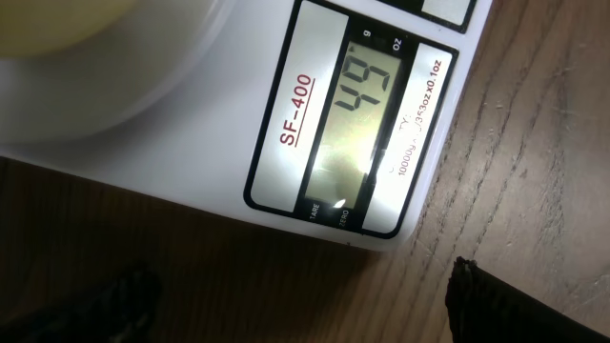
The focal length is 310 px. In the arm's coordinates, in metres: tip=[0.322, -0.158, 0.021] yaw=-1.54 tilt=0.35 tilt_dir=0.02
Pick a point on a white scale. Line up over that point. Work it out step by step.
White scale: at (291, 141)
Spot straight below the gripper: (303, 247)
Error right in the picture ≈ -0.005 m
Error up in the picture ≈ 0.042 m
Picture right, in the arm's axes = (cos(yaw), sin(yaw)) = (cos(-1.54), sin(-1.54)) = (0.031, -1.000)
Picture up, in the arm's axes = (-sin(yaw), cos(yaw)) = (1.000, 0.031)
Move = error right × picture right + error up × picture up = -0.005 × (0.031, -1.000) + 0.042 × (1.000, 0.031) = (0.042, 0.006) m
Target = tip + move = (0.322, -0.158) + (0.042, 0.006) = (0.364, -0.152) m
Distance to move = √(0.042² + 0.006²) = 0.042 m
Lined up before moving (within 0.02 m)? 0.042 ≥ 0.02, so no
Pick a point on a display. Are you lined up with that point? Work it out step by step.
Display: at (369, 70)
Spot straight below the gripper: (303, 247)
Error right in the picture ≈ 0.021 m
Error up in the picture ≈ 0.065 m
Picture right, in the arm's axes = (cos(yaw), sin(yaw)) = (cos(-1.54), sin(-1.54)) = (0.031, -1.000)
Picture up, in the arm's axes = (-sin(yaw), cos(yaw)) = (1.000, 0.031)
Move = error right × picture right + error up × picture up = 0.021 × (0.031, -1.000) + 0.065 × (1.000, 0.031) = (0.066, -0.019) m
Target = tip + move = (0.322, -0.158) + (0.066, -0.019) = (0.388, -0.177) m
Distance to move = √(0.066² + (-0.019)²) = 0.069 m
Lined up (within 0.02 m)? 0.069 ≥ 0.02, so no
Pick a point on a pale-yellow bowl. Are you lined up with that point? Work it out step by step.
Pale-yellow bowl: at (45, 25)
Spot straight below the gripper: (303, 247)
Error right in the picture ≈ -0.063 m
Error up in the picture ≈ 0.070 m
Picture right, in the arm's axes = (cos(yaw), sin(yaw)) = (cos(-1.54), sin(-1.54)) = (0.031, -1.000)
Picture up, in the arm's axes = (-sin(yaw), cos(yaw)) = (1.000, 0.031)
Move = error right × picture right + error up × picture up = -0.063 × (0.031, -1.000) + 0.070 × (1.000, 0.031) = (0.068, 0.065) m
Target = tip + move = (0.322, -0.158) + (0.068, 0.065) = (0.390, -0.093) m
Distance to move = √(0.068² + 0.065²) = 0.094 m
Lined up (within 0.02 m)? 0.094 ≥ 0.02, so no
